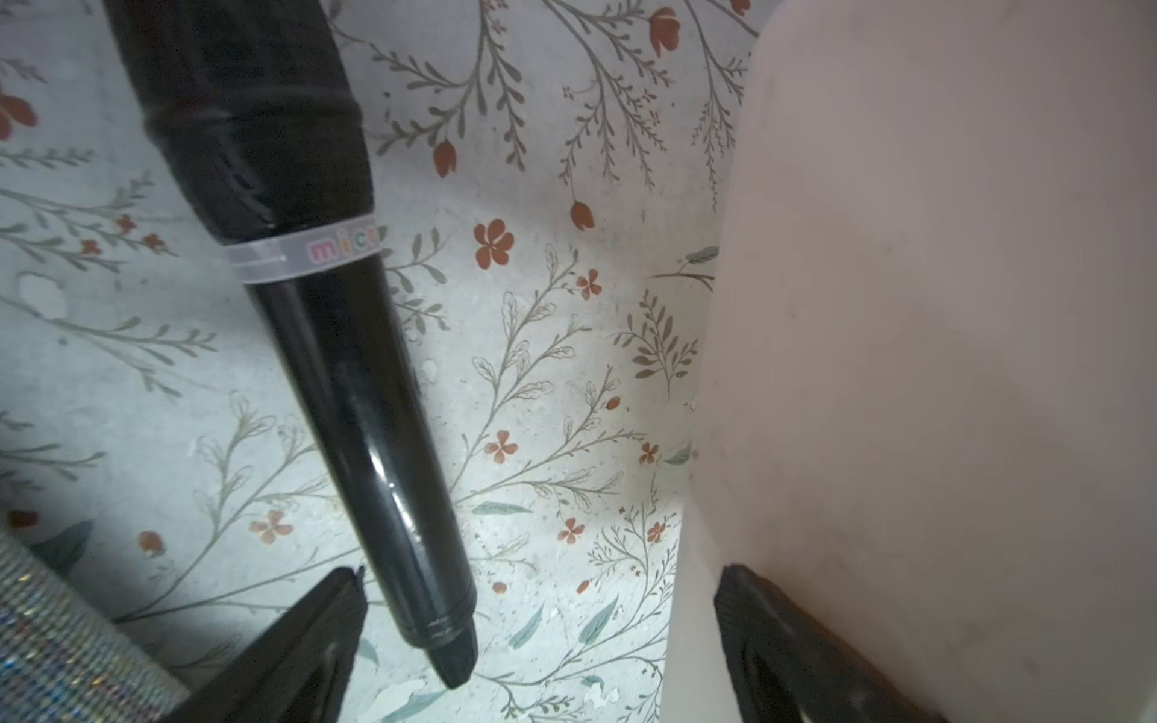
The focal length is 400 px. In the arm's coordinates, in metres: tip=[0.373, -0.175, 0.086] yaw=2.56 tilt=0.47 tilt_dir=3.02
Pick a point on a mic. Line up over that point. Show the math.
Mic: at (351, 387)
Going straight down, the gripper lands at: (468, 438)
Offset right in the picture ≈ -0.039 m
Offset up in the picture ≈ 0.038 m
Picture right, in the arm's axes = (cos(yaw), sin(yaw)) = (cos(2.56), sin(2.56)) = (-0.836, 0.549)
Picture up, in the arm's axes = (-sin(yaw), cos(yaw)) = (-0.549, -0.836)
Move = offset right × picture right + offset up × picture up = -0.039 × (-0.836, 0.549) + 0.038 × (-0.549, -0.836) = (0.012, -0.053) m
New position = tip + move = (0.373, -0.175) + (0.012, -0.053) = (0.385, -0.228) m
Distance to move = √(0.012² + (-0.053)²) = 0.054 m
Lined up already (within 0.02 m)? 0.054 ≥ 0.02, so no
